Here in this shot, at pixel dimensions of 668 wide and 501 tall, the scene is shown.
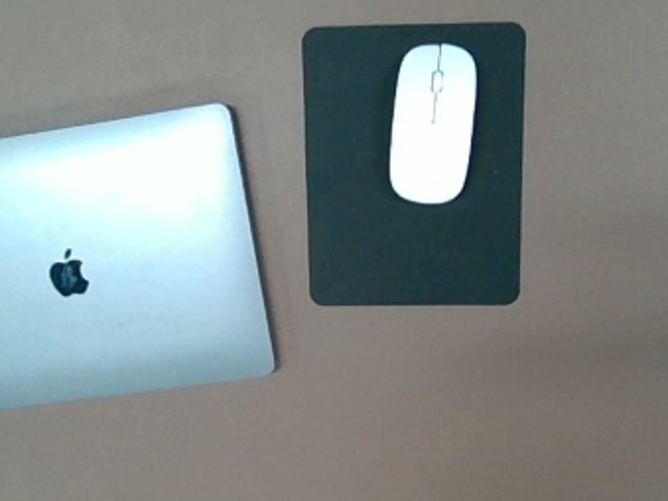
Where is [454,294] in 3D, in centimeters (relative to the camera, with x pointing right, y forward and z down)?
(9.4, 59.4, 3.5)

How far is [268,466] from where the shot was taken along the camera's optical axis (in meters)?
0.625

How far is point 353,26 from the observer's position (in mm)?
581

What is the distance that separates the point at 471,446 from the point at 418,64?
0.300 meters

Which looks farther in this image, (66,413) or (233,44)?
(66,413)

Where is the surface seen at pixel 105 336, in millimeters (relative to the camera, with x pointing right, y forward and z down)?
(-183, 619, 70)

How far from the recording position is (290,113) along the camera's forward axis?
23.34 inches

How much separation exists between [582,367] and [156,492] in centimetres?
36.8

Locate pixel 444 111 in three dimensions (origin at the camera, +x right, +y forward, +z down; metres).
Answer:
(0.080, 0.563, -0.099)

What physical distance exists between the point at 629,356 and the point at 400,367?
0.181 metres

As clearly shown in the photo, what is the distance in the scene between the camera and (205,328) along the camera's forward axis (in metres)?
0.609

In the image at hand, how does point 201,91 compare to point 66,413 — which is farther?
point 66,413

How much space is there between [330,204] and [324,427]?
0.180 meters

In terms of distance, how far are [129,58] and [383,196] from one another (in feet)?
0.710

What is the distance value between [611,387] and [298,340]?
253 mm

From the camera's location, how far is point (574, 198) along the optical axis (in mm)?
578

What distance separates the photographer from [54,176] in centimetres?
60.8

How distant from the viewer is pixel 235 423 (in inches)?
24.54

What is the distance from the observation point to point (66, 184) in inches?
23.92

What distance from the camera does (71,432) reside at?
2.091 ft
